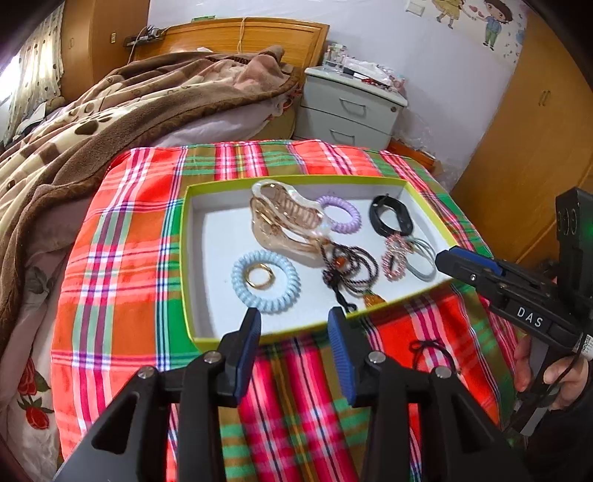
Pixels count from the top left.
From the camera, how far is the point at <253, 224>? The point at <253, 224> has a depth from the camera of 20.6 centimetres.
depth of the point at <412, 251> Relative to the camera, the point at <412, 251> sits at a depth of 23.8 centimetres.
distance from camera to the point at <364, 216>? The distance between the lens and the point at <364, 216> is 25.8 centimetres.
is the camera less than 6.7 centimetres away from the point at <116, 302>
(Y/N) N
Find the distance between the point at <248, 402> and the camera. The depth of the point at <248, 402> is 12.8 centimetres.
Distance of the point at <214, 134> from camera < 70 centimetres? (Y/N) Y
